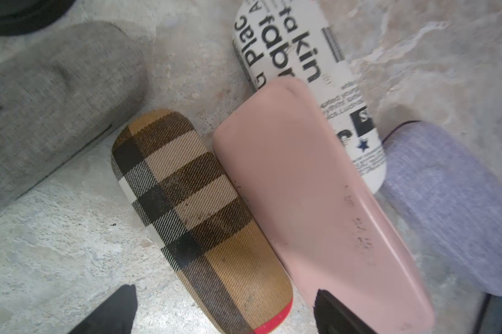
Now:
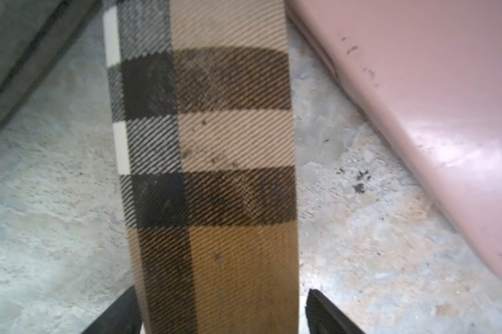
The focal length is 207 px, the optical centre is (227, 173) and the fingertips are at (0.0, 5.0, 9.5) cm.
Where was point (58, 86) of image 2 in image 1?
[78, 170]
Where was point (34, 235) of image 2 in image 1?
[36, 261]
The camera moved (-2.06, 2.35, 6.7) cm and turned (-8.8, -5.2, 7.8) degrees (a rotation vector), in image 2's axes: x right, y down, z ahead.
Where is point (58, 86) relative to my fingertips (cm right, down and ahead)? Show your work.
Same point in image 1: (78, 170)
Lens distortion: small, but non-square pixels can throw off triangulation
Depth by eye ≈ 9.2 cm
Right of the camera ≈ -7.5 cm
Down from the camera ≈ -3.6 cm
Offset = (right, down, depth) − fingertips = (-7.5, -3.6, 9.2) − (0.0, 5.0, 9.5) = (-7.5, -8.6, -0.3) cm
Between the fingers? no
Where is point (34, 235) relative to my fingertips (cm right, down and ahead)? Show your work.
Same point in image 1: (36, 261)
Lens distortion: small
With the camera's turn undone = (36, 261) rotated by (8.8, 5.2, -7.8) degrees = (87, 241)
Parallax in x = 87 − 34 = 53 px
Pixels from centre = 87 − 227 = -140 px
Depth = (focal length × move right − pixels from centre × move ahead) ÷ parallax = (207 × (-2.06) − (-140) × 6.7) ÷ 53 = (-426.42 − (-938)) ÷ 53 = 511.58 ÷ 53 = 9.7 cm
Right of the camera ≈ -9.0 cm
Down from the camera ≈ 2.7 cm
Offset = (right, down, depth) − fingertips = (-9.0, 2.7, 9.7) − (0.0, 5.0, 9.5) = (-9.0, -2.3, 0.2) cm
Between the fingers? no
